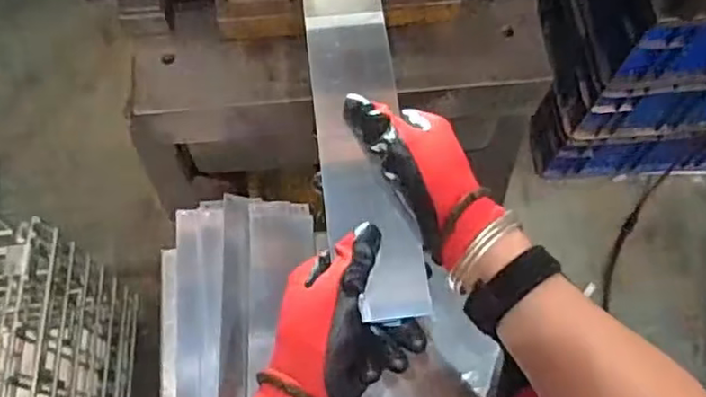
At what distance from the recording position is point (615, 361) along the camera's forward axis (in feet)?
1.19

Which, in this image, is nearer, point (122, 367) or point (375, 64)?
point (375, 64)

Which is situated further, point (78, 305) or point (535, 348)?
point (78, 305)

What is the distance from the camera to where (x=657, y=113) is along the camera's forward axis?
3.531ft

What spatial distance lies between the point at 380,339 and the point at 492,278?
0.08 m

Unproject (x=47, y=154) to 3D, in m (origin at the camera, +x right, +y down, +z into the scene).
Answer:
(-0.610, -0.087, 1.296)

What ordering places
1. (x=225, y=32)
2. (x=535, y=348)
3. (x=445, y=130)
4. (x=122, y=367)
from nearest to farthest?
(x=535, y=348)
(x=445, y=130)
(x=225, y=32)
(x=122, y=367)

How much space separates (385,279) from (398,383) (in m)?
0.21

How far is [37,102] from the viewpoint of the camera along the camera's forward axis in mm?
1306

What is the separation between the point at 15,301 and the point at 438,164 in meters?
0.51

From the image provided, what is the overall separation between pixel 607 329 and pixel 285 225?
1.165 ft

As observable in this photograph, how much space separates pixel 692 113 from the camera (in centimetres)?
108.6

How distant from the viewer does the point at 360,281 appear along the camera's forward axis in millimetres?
410

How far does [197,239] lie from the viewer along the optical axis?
64.0 centimetres

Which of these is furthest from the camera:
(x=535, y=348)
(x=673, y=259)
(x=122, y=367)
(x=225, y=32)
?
(x=673, y=259)

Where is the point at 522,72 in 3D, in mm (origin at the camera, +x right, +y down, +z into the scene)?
(150, -111, 569)

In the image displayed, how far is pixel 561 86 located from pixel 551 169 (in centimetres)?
19.3

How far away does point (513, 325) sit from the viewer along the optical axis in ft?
1.31

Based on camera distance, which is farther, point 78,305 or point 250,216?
point 78,305

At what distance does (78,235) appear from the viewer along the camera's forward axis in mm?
1277

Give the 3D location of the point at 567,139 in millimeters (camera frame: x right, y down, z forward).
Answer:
(381, -105, 1147)

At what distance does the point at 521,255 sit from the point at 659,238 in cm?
98.9

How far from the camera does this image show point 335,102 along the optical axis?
0.47 m
